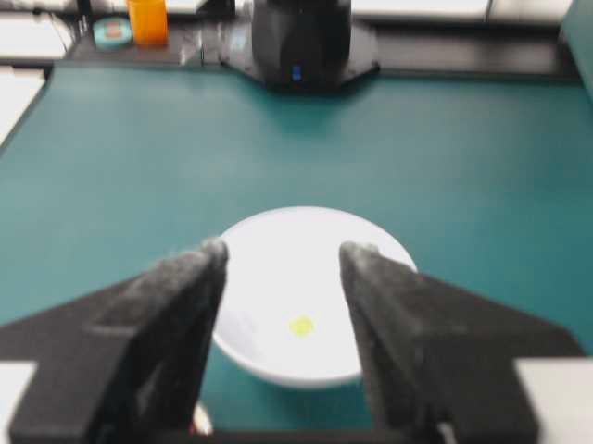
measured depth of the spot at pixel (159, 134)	25.4 in.
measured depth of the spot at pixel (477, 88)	29.8 in.
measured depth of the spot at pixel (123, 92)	27.9 in.
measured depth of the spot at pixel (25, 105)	26.5 in.
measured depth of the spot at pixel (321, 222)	18.3 in.
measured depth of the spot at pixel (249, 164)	24.1 in.
